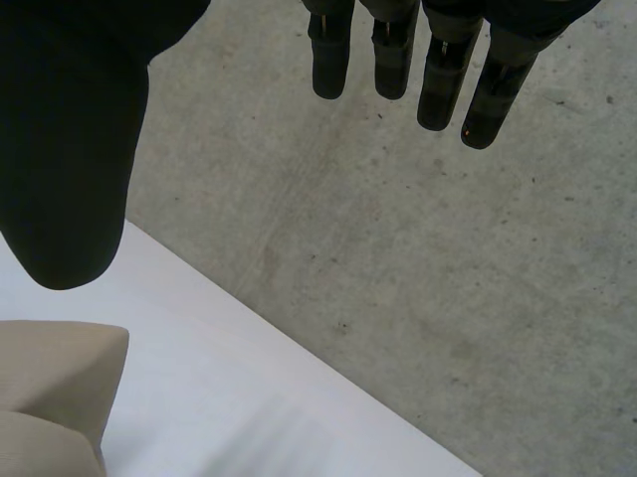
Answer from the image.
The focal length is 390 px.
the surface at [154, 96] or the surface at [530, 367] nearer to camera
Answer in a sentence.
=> Comparing the surface at [154, 96] with the surface at [530, 367], the nearer to the camera is the surface at [530, 367].
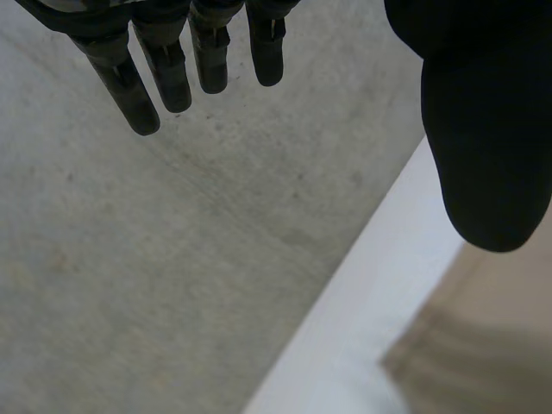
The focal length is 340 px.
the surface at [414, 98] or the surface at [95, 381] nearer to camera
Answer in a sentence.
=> Comparing the surface at [414, 98] with the surface at [95, 381], the nearer to the camera is the surface at [95, 381].
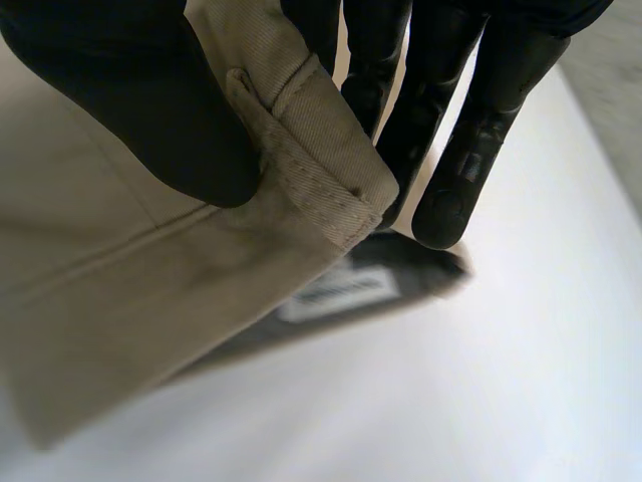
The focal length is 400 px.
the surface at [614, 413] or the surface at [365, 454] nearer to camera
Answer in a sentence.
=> Comparing the surface at [614, 413] with the surface at [365, 454], the nearer to the camera is the surface at [365, 454].
